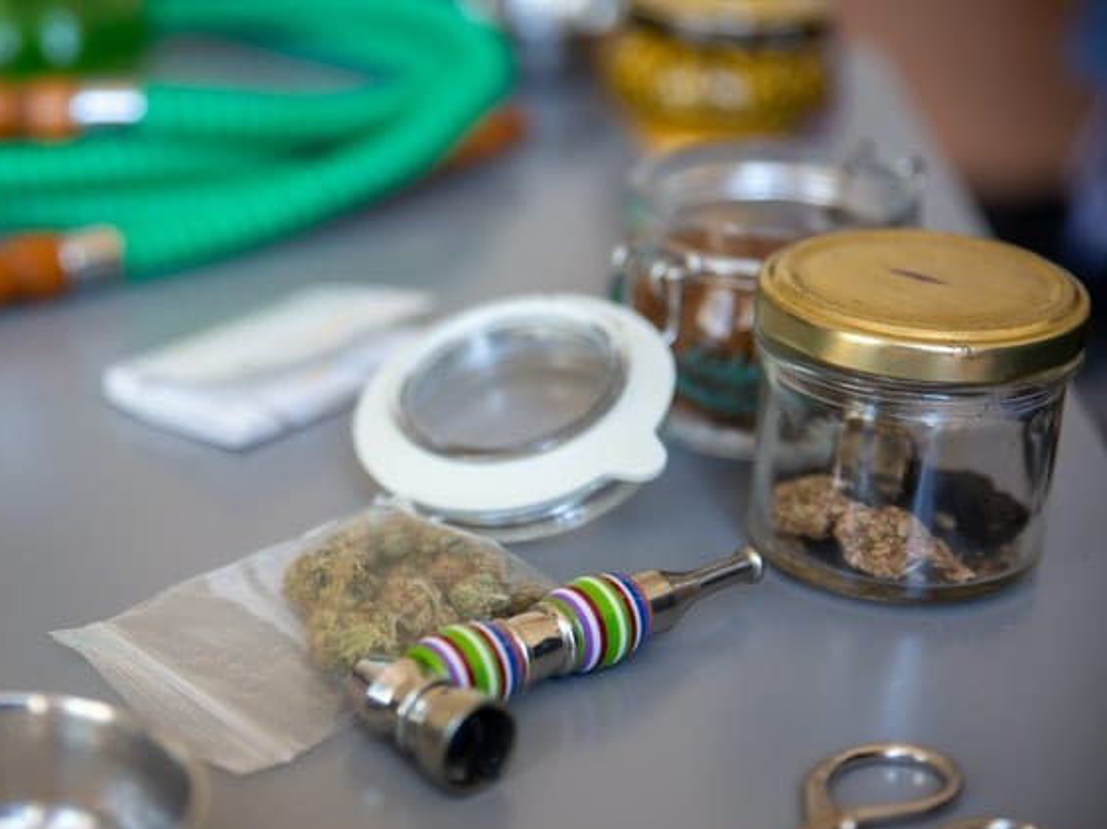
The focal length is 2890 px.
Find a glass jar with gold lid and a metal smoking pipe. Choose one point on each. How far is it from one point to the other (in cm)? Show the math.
Glass jar with gold lid: at (910, 411), depth: about 61.2 cm
Metal smoking pipe: at (516, 660), depth: about 58.5 cm
Gap across the image: about 9.9 cm
Depth gap = 61.2 - 58.5 = 2.7 cm
Distance = sqrt(gap across the image^2 + depth gap^2) = sqrt(9.9^2 + 2.7^2) = 10.3 cm
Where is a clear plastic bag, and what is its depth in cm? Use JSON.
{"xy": [298, 646], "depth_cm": 61.4}
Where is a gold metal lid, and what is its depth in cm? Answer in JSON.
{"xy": [920, 304], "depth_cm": 61.5}
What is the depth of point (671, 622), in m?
0.613
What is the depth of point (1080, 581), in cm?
64.1
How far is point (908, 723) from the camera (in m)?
0.588
